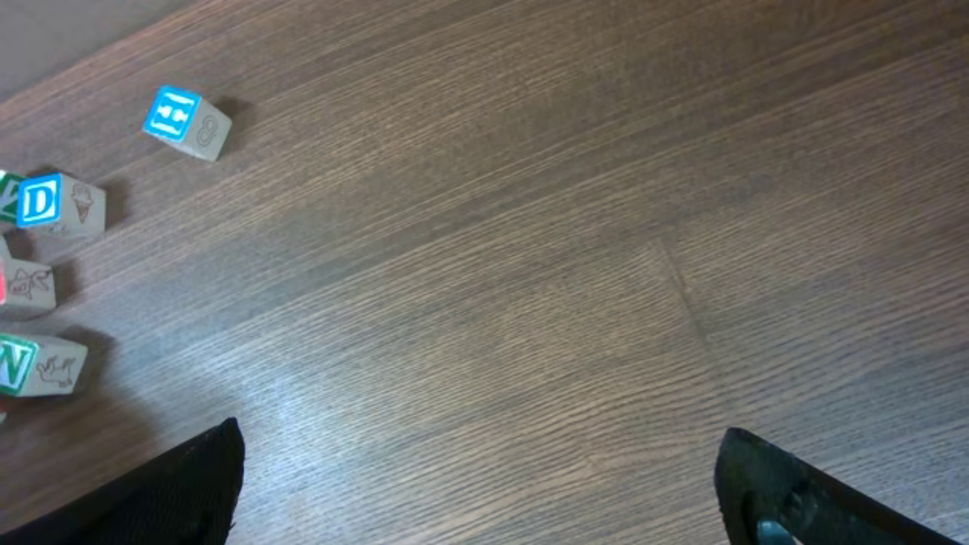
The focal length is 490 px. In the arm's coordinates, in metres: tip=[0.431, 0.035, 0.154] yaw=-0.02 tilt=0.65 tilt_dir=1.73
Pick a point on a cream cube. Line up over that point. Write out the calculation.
Cream cube: pixel (41, 361)
Where the gripper would land: (523, 405)
Offset right in the picture ≈ -0.270 m
Offset up in the picture ≈ 0.021 m
Picture right, in the arm's axes = (cos(yaw), sin(yaw)) = (cos(-0.02), sin(-0.02)) = (1.000, -0.020)
Picture up, in the arm's axes = (-sin(yaw), cos(yaw)) = (0.020, 1.000)
Move = offset right · picture right + offset up · picture up = -0.270 · (1.000, -0.020) + 0.021 · (0.020, 1.000) = (-0.270, 0.026) m
Target = tip + move = (0.431, 0.035) + (-0.270, 0.026) = (0.161, 0.061) m
Length of the move = √((-0.270)² + 0.026²) = 0.271 m
Already lined up (within 0.02 m)? 0.271 ≥ 0.02, so no
